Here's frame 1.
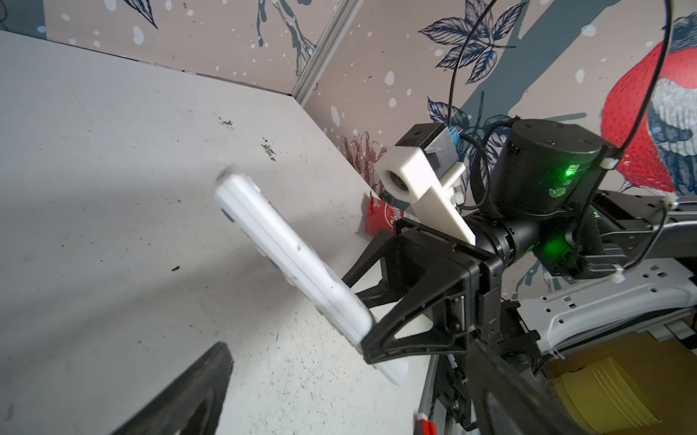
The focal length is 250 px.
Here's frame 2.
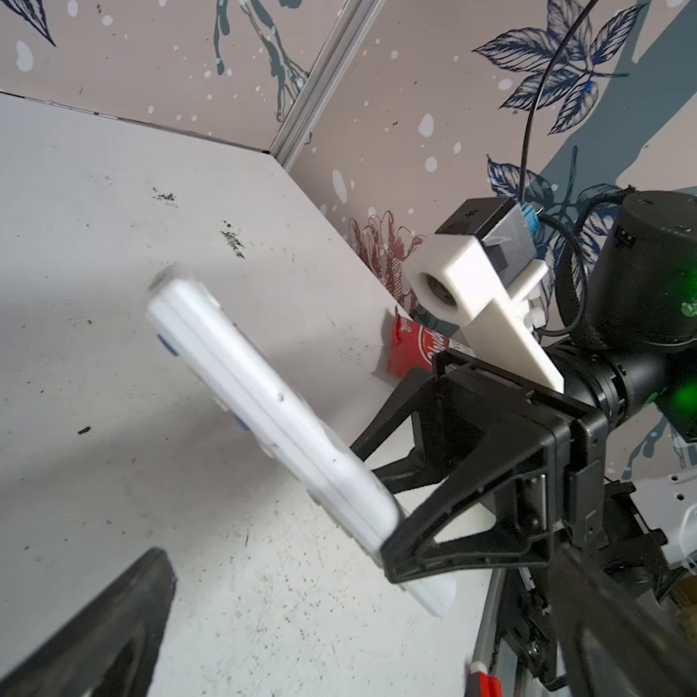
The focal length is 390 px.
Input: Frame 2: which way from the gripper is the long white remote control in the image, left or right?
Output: Left
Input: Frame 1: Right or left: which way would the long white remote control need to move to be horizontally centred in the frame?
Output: Right
